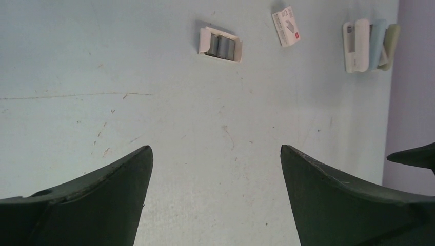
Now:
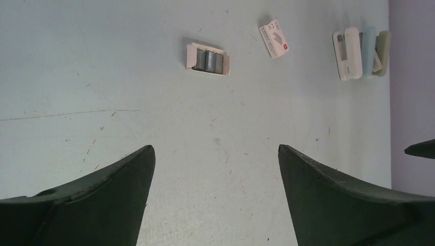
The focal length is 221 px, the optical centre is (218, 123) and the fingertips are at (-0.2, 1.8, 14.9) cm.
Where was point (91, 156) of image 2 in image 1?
[101, 138]
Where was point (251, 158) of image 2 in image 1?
[255, 146]
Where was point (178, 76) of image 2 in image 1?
[190, 60]
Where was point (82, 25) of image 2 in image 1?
[95, 2]
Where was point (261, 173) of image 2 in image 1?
[264, 161]
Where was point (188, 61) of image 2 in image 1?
[201, 45]
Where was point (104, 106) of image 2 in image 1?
[116, 88]
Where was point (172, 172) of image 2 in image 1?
[180, 157]
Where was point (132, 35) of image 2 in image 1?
[146, 15]
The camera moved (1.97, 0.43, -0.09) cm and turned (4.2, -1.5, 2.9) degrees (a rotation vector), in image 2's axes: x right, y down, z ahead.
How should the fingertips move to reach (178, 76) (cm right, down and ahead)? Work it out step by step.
In image 1: (190, 60)
Lens distortion: small
With the camera's turn undone = (190, 60) rotated by (-4.2, 1.5, -2.9) degrees = (194, 79)
Parallax in x = 194 − 178 = 16 px
Pixels from centre = 194 − 218 = -24 px
Depth = (focal length × move right − pixels from centre × move ahead) / parallax = (221 × 1.97 − (-24) × (-0.09)) / 16 = (435.37 − 2.16) / 16 = 433.21 / 16 = 27.1 cm
Right of the camera = (x − centre x) × depth / focal length = (178 − 218) × 27.1 / 221 = -4.9 cm
Down from the camera = (y − centre y) × depth / focal length = (76 − 123) × 27.1 / 221 = -5.8 cm
From the fingertips = (right, down, depth) − fingertips = (-4.9, -5.8, 27.1) − (-0.2, 1.8, 14.9) = (-4.7, -7.6, 12.2) cm
Between the fingers? no
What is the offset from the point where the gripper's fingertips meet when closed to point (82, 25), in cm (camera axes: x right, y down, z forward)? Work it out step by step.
In image 1: (95, 2)
Lens distortion: small
With the camera's turn undone = (95, 2) rotated by (-4.2, 1.5, -2.9) degrees = (101, 30)
Parallax in x = 101 − 82 = 19 px
Pixels from centre = 101 − 218 = -117 px
Depth = (focal length × move right − pixels from centre × move ahead) / parallax = (221 × 1.97 − (-117) × (-0.09)) / 19 = (435.37 − 10.53) / 19 = 424.84 / 19 = 22.4 cm
Right of the camera ≈ -14.0 cm
Down from the camera ≈ -10.0 cm
From the fingertips = (right, down, depth) − fingertips = (-14.0, -10.0, 22.4) − (-0.2, 1.8, 14.9) = (-13.8, -11.8, 7.5) cm
Between the fingers? no
